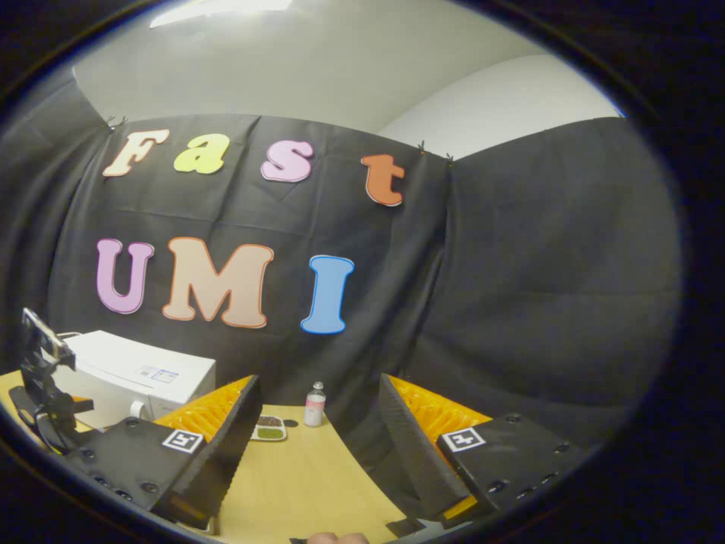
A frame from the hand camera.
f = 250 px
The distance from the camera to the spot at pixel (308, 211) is 861 mm.
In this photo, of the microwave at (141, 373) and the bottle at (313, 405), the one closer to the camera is the microwave.
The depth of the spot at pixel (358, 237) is 928 mm.
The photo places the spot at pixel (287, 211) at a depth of 830 mm.
